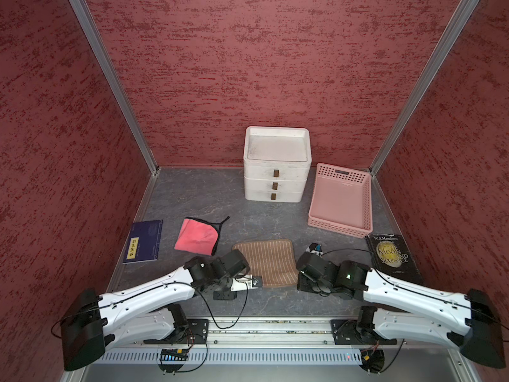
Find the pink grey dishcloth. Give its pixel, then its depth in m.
(196, 236), 0.957 m
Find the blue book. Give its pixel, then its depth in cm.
(143, 244), 94.3 cm
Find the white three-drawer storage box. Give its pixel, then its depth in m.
(277, 160), 0.915 m
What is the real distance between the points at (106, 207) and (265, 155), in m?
0.645
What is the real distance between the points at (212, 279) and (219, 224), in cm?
47.1
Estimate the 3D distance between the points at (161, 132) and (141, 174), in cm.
23.9
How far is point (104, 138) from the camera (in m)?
0.861
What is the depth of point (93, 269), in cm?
80.2
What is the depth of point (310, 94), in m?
0.946
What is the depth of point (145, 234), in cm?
98.5
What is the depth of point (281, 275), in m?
0.830
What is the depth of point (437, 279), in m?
0.851
